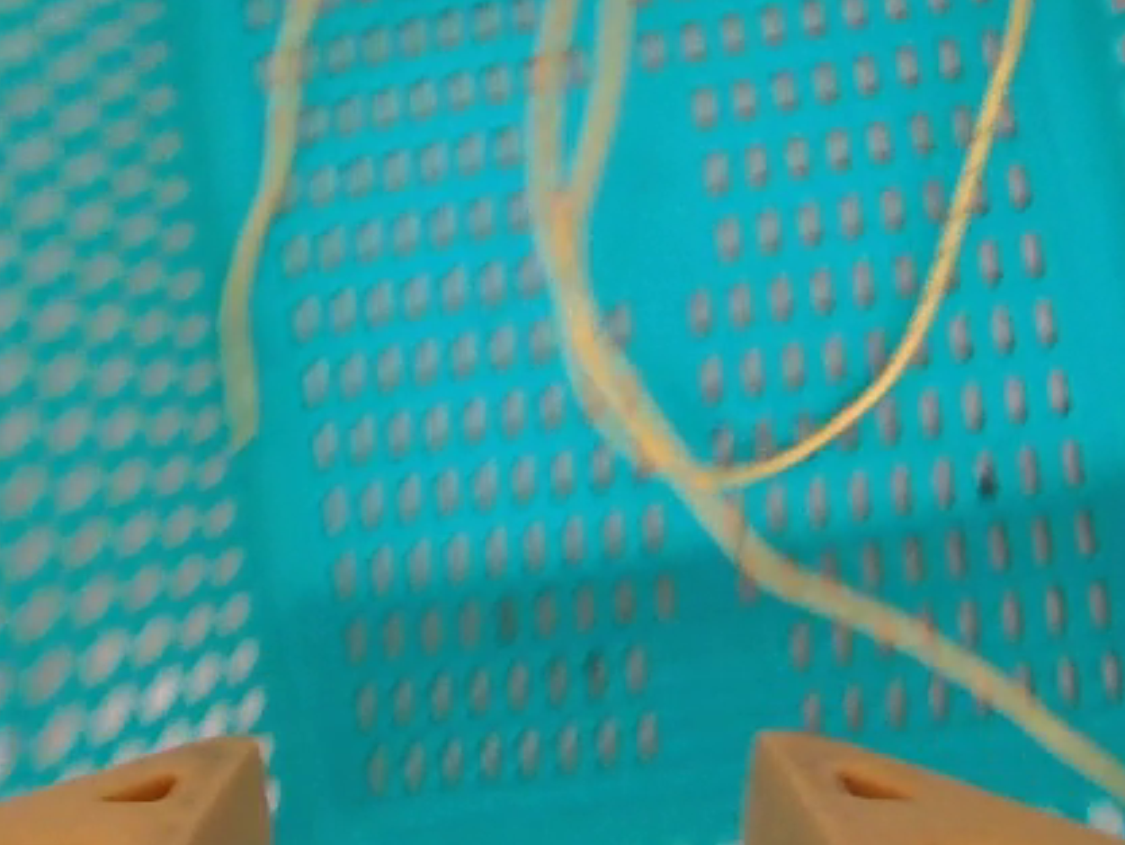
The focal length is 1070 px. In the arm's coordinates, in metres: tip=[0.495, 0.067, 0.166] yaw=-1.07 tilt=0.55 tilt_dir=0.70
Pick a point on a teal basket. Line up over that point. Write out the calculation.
Teal basket: at (503, 676)
Spot straight below the gripper: (593, 599)
Offset right in the picture ≈ -0.021 m
Offset up in the picture ≈ -0.017 m
Picture right, in the arm's axes = (cos(yaw), sin(yaw)) = (cos(-1.07), sin(-1.07)) = (0.480, -0.877)
Picture up, in the arm's axes = (-sin(yaw), cos(yaw)) = (0.877, 0.480)
Move = offset right × picture right + offset up × picture up = -0.021 × (0.480, -0.877) + (-0.017) × (0.877, 0.480) = (-0.025, 0.010) m
Goal = tip + move = (0.495, 0.067) + (-0.025, 0.010) = (0.470, 0.077) m
Distance to move = √((-0.025)² + 0.010²) = 0.027 m
Lined up before the move (within 0.02 m)? 0.027 ≥ 0.02, so no
